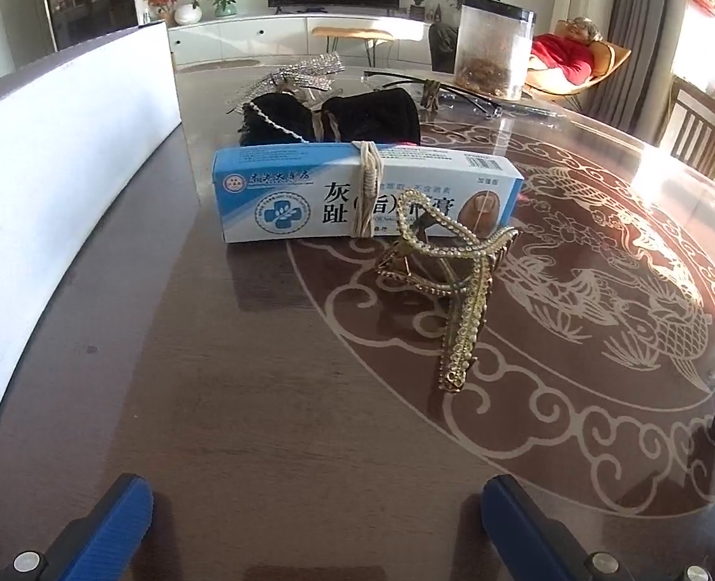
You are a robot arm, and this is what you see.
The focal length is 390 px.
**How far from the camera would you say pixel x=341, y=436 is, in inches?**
5 in

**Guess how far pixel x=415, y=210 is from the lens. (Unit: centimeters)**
17 cm

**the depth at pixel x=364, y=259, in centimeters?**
18 cm

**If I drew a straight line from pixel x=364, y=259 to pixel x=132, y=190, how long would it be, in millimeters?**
159 mm

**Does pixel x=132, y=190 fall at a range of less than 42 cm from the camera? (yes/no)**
Yes

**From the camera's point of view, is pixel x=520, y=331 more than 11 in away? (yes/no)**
No

